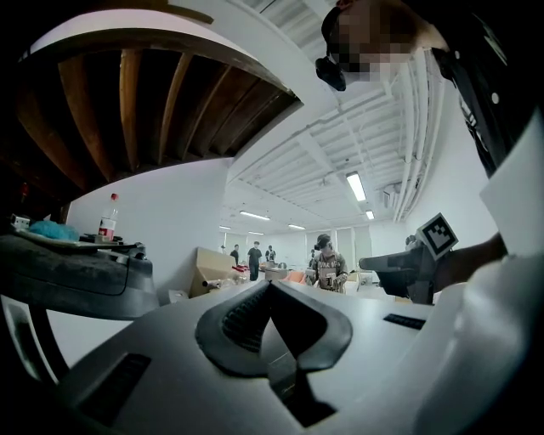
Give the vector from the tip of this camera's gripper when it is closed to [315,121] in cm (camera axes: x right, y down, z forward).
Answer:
(46.6, -100.9, 95.5)

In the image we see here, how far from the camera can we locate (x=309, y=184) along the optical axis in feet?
8.755

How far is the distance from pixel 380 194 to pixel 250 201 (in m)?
3.581

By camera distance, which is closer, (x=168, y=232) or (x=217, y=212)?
(x=168, y=232)

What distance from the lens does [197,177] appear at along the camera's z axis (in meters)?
1.445

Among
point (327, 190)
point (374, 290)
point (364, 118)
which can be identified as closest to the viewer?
point (364, 118)

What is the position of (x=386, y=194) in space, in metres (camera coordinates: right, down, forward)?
(2.981, -0.583, 2.539)

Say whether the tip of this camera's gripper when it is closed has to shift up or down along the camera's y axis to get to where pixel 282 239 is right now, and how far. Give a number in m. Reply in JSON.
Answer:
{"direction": "down", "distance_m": 0.875}

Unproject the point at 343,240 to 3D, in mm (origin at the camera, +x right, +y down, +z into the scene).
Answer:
(3308, 1046, 5096)

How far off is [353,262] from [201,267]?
5709 mm

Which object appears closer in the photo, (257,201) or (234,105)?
(234,105)

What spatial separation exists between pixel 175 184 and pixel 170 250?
725 millimetres

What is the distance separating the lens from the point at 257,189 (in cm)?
293.1

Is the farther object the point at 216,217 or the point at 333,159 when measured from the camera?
the point at 333,159

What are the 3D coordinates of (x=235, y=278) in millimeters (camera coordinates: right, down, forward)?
(-294, 541, 1048)

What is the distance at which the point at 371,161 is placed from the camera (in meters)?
1.711

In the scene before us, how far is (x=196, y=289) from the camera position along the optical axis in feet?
3.399

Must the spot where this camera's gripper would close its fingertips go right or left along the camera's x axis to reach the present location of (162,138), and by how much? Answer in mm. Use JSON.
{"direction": "left", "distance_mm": 876}

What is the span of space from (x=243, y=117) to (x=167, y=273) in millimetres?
1787

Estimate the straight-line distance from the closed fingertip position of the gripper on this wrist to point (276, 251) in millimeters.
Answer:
5329

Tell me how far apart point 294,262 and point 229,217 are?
3009mm

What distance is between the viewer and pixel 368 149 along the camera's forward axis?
4.920 ft

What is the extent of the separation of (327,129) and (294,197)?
2079mm

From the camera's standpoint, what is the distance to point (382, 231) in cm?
421.2

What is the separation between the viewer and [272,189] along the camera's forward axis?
9.831ft

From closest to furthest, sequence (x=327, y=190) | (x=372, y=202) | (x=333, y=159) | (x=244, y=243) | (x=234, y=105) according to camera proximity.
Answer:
(x=234, y=105) < (x=333, y=159) < (x=327, y=190) < (x=372, y=202) < (x=244, y=243)

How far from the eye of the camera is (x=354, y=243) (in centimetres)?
488.3
